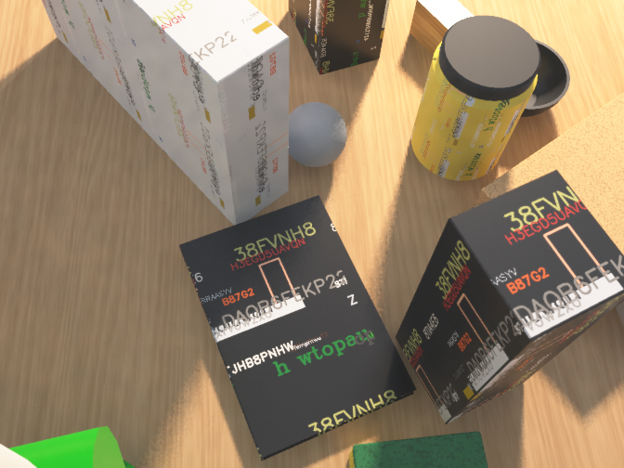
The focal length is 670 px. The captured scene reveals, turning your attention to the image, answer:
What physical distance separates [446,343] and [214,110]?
0.216 m

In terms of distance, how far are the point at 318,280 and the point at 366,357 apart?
0.074 meters

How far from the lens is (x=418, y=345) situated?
49.6cm

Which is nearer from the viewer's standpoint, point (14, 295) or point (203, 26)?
point (203, 26)

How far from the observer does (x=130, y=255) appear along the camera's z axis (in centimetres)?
56.6

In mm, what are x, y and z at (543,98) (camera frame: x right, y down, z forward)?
(223, -130, 648)

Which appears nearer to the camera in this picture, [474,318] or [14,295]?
[474,318]

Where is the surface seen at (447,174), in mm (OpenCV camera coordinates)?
(120, -53, 599)

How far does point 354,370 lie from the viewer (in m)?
0.514

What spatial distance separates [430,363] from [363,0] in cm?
32.1

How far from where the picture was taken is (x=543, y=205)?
14.50 inches

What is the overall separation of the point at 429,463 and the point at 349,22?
38.4 cm

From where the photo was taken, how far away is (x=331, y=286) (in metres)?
0.545

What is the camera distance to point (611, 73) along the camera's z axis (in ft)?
2.221

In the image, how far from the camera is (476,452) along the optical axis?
0.465 m

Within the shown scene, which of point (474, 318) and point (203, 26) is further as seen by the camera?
point (203, 26)

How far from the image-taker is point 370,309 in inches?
21.14

